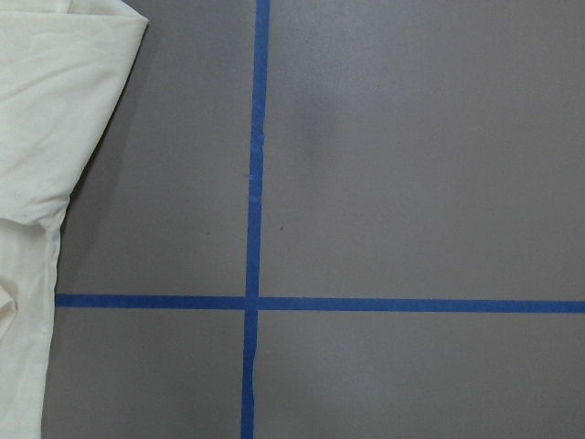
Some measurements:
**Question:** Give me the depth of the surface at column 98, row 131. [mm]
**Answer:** 296 millimeters

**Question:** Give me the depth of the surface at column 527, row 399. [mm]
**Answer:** 337 millimeters

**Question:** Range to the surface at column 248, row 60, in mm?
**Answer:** 311 millimeters

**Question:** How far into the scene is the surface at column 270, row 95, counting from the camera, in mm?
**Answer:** 314 millimeters

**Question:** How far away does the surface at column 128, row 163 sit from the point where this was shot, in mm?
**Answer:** 307 millimeters

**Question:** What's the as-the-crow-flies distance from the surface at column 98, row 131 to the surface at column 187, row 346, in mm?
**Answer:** 168 millimeters

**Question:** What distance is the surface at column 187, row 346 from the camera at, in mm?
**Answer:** 316 millimeters

